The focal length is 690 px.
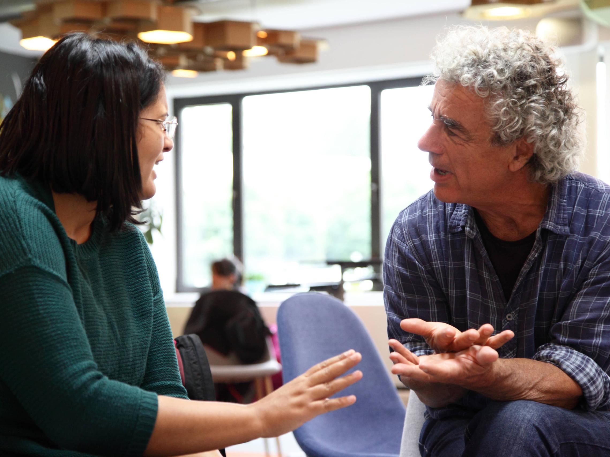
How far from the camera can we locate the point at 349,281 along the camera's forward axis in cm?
555

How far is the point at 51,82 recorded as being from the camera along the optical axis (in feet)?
3.81

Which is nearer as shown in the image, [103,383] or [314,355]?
[103,383]

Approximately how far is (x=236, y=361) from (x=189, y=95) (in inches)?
161

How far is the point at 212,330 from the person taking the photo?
12.1 ft

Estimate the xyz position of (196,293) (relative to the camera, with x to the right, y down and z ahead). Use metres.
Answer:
(-1.11, 0.67, 6.96)

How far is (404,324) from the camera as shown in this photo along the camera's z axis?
135 cm

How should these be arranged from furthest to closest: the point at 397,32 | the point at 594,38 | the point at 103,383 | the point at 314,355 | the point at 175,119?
the point at 397,32, the point at 594,38, the point at 314,355, the point at 175,119, the point at 103,383

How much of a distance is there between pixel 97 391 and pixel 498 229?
3.35 ft

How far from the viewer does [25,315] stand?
1008mm

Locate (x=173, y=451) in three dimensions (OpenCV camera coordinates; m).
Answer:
(-0.21, 0.35, 1.07)

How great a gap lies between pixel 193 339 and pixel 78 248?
535 mm

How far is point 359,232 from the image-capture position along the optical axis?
6613mm

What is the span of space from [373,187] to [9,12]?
3419 millimetres

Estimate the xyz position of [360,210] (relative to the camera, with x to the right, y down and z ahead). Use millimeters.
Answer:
(531, -177, 6590)

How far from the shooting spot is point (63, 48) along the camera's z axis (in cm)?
119

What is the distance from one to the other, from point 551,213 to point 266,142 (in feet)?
18.1

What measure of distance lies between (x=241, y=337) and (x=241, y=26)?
6.48 feet

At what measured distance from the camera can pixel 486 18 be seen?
4049 mm

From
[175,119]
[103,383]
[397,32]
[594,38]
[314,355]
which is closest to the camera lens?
[103,383]

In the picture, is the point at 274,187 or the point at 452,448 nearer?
the point at 452,448

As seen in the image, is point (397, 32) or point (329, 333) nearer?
point (329, 333)

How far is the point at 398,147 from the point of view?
6464mm
